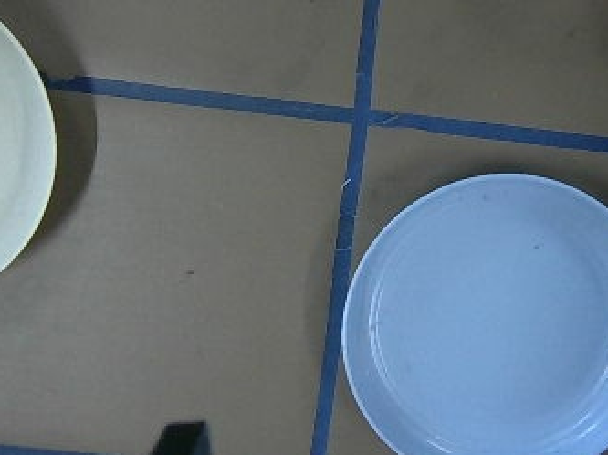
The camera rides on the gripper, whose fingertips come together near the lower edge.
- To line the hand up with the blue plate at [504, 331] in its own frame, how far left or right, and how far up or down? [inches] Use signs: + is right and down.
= 2.1, 4.3
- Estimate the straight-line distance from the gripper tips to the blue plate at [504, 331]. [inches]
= 15.3
